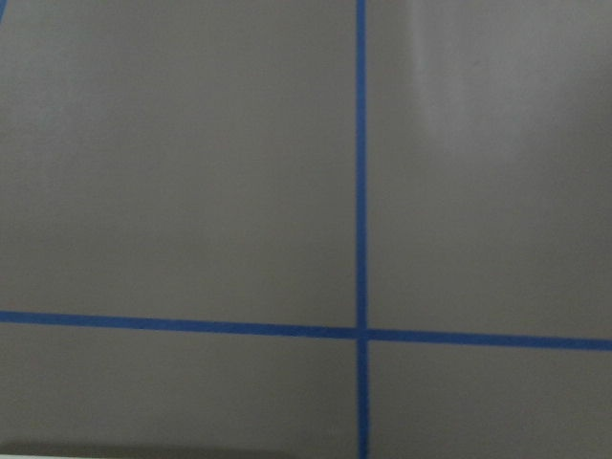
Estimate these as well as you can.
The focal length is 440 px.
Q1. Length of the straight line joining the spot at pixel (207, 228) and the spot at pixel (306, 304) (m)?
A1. Approx. 0.110 metres.

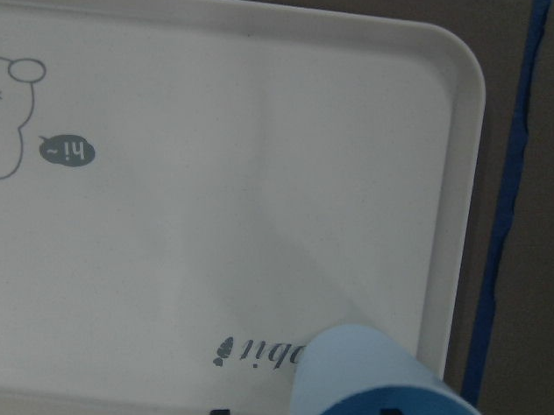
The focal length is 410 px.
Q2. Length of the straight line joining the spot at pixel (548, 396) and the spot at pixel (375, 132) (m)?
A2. Approx. 0.172 metres.

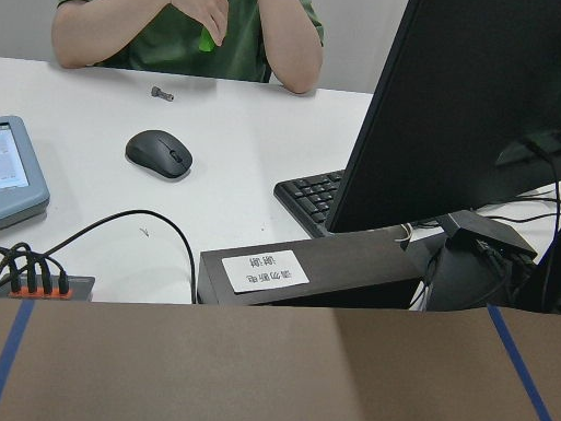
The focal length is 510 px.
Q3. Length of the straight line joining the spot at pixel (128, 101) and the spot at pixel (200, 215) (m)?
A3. Approx. 0.331 metres.

